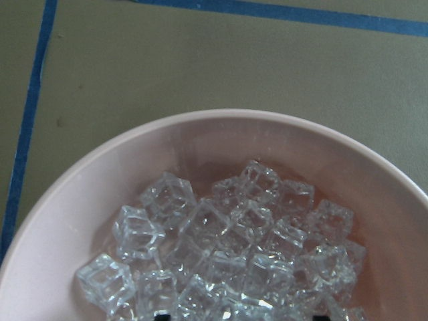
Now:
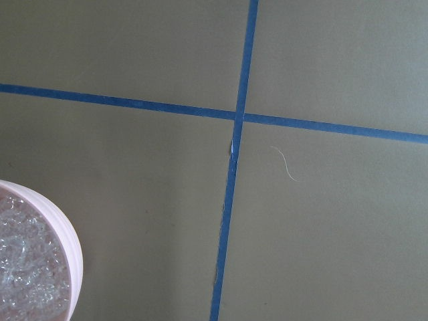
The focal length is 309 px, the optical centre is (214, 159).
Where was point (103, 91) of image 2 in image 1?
[376, 10]
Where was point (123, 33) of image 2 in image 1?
out of view
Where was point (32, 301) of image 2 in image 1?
out of view
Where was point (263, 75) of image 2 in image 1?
out of view
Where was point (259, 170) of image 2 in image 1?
out of view
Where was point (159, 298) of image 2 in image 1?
out of view
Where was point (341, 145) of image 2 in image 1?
out of view
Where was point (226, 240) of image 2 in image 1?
out of view
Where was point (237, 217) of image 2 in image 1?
out of view
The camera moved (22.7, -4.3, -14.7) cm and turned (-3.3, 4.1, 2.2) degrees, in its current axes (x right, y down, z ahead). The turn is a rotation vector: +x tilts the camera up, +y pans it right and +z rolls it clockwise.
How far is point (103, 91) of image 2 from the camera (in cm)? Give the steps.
In image 1: (376, 10)
Lens distortion: small
Without the rotation = (376, 10) rotated by (3.3, -4.1, -2.2) degrees = (347, -13)
Disparity in x = 347 - 103 = 244 px
Pixels from centre = 347 - 214 = 133 px
Depth = (focal length * move right - pixels from centre * move ahead) / disparity = (309 * 22.7 - 133 * (-14.7)) / 244 = (7014.3 - (-1955.1)) / 244 = 8969.4 / 244 = 36.8 cm
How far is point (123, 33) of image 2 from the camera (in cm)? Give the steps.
In image 1: out of view, so can't triangulate
Depth by eye ~ 36.4 cm
